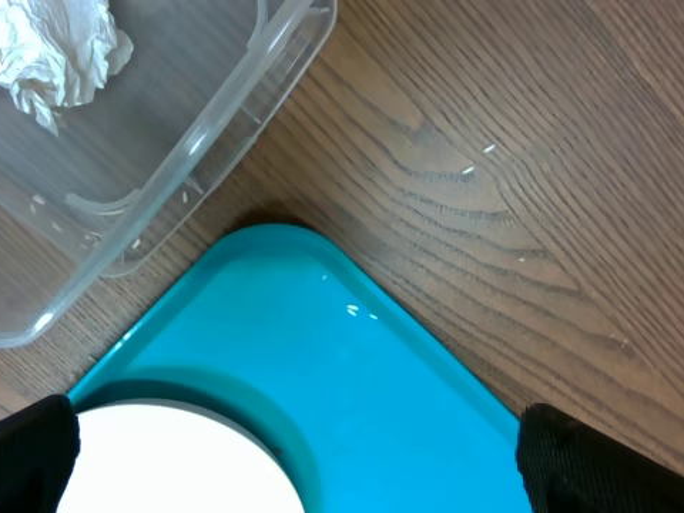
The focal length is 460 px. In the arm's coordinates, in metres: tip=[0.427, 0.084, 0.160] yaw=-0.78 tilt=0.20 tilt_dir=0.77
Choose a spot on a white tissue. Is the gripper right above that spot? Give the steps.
White tissue: at (49, 47)
Where the gripper would land: (298, 245)
Gap right in the image: about -0.102 m
Gap up in the image: about 0.092 m
Image right, in the arm's axes = (cos(yaw), sin(yaw)) = (cos(-0.78), sin(-0.78)) = (0.711, -0.703)
Image up, in the arm's axes = (-sin(yaw), cos(yaw)) = (0.703, 0.711)
Move = gap right * image right + gap up * image up = -0.102 * (0.711, -0.703) + 0.092 * (0.703, 0.711) = (-0.008, 0.137) m
New position = tip + move = (0.427, 0.084) + (-0.008, 0.137) = (0.419, 0.221) m
Distance to move = sqrt((-0.008)^2 + 0.137^2) = 0.137 m
Lined up (within 0.02 m)? 0.137 >= 0.02, so no
